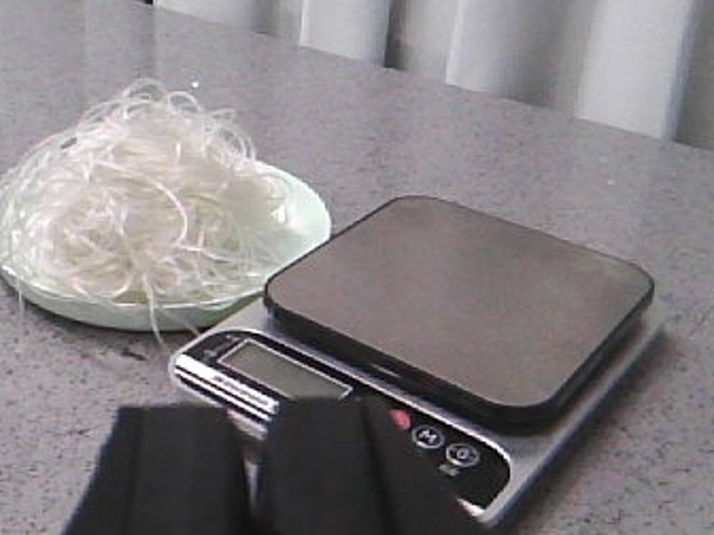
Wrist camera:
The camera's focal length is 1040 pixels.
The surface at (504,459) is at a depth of 0.41 meters.
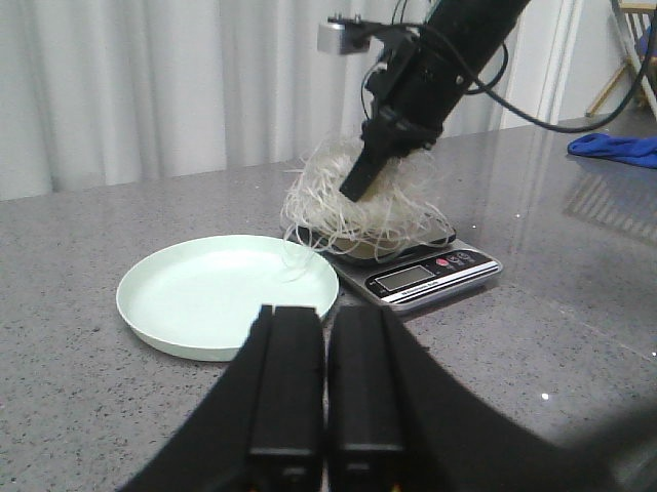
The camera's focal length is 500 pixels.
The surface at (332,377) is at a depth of 0.09 meters.
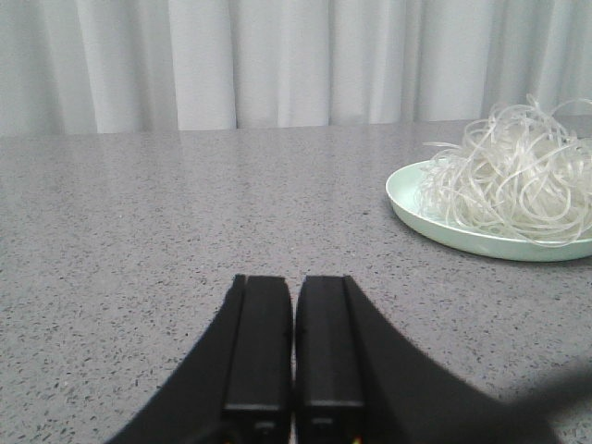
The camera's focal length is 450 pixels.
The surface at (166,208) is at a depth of 0.42 meters.
